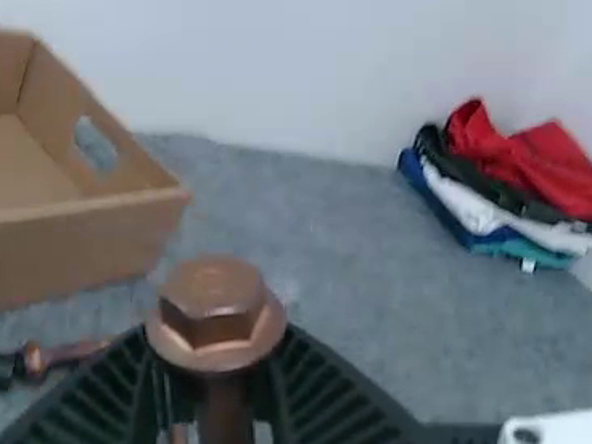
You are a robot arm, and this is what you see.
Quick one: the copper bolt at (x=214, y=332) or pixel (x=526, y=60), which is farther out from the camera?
pixel (x=526, y=60)
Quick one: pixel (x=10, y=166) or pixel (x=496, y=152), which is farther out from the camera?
pixel (x=496, y=152)
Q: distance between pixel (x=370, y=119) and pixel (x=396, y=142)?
2.2 inches
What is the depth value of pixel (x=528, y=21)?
29.8 inches
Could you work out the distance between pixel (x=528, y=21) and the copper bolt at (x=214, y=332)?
28.7 inches
